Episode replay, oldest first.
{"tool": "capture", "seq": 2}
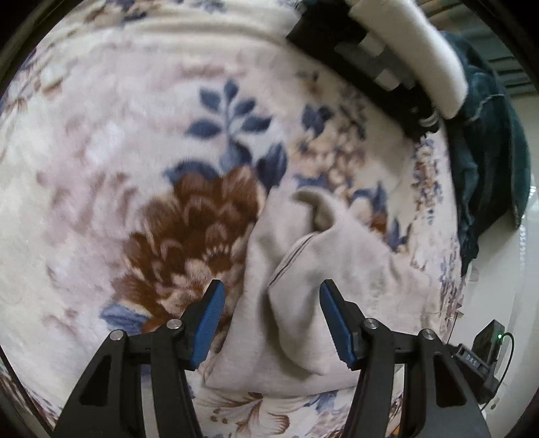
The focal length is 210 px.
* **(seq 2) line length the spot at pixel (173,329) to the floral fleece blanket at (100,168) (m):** 0.118
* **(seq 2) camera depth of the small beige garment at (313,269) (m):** 0.140
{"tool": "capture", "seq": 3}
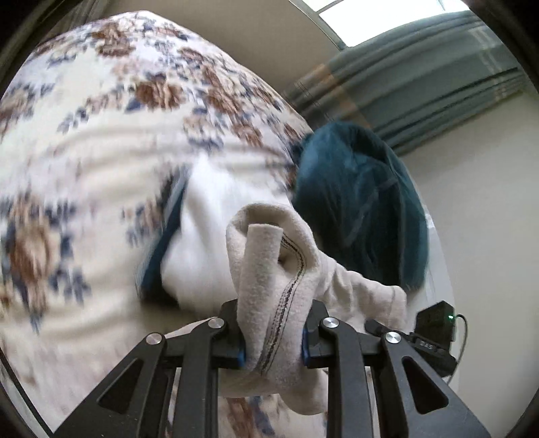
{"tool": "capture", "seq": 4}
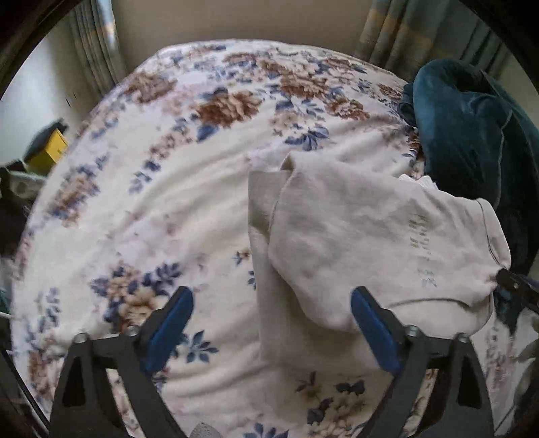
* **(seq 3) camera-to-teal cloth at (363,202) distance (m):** 0.728
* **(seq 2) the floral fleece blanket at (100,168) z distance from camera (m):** 0.102
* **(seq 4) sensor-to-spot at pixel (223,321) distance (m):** 0.278
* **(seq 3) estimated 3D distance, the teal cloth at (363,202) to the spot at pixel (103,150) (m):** 0.833
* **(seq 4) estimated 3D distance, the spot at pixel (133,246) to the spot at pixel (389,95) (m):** 0.946
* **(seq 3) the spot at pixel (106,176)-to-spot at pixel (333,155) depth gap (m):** 0.424
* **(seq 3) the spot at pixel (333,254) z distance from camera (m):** 0.717
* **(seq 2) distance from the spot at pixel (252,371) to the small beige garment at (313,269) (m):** 0.095
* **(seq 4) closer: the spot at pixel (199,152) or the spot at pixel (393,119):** spot at pixel (199,152)
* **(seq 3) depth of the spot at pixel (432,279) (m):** 0.839
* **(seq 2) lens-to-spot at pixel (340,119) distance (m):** 0.211
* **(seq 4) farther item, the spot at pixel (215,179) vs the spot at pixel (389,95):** spot at pixel (389,95)
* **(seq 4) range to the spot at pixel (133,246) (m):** 0.319
